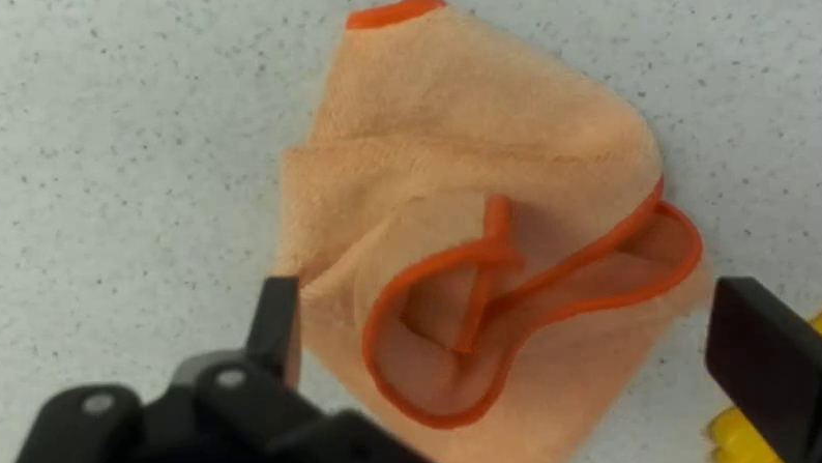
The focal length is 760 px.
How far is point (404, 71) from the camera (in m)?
0.235
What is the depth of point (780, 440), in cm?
13.3
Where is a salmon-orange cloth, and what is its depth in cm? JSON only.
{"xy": [489, 250], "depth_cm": 22.3}
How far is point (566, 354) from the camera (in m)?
0.277
